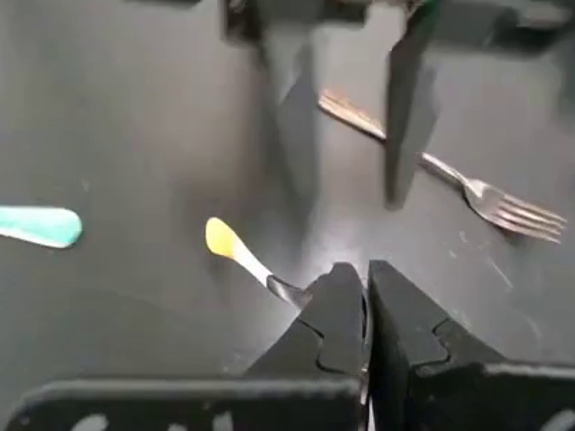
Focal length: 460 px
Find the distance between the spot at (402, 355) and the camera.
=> 2.6 inches.
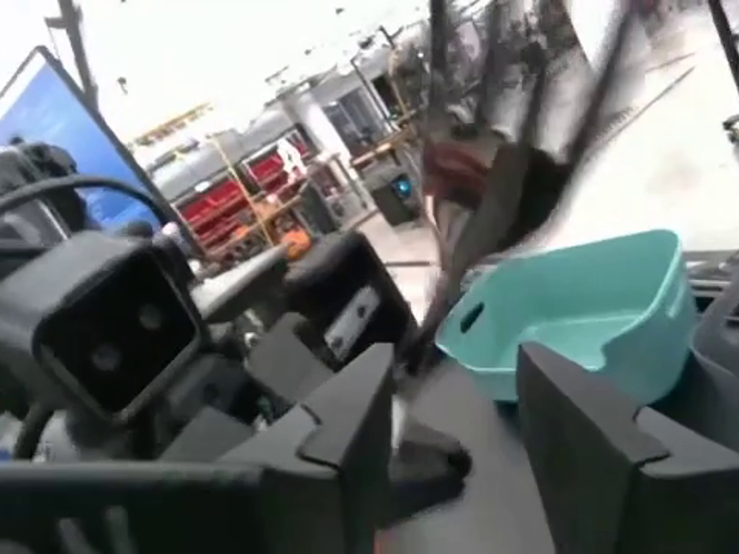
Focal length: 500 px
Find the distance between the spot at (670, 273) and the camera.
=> 13.3 inches.
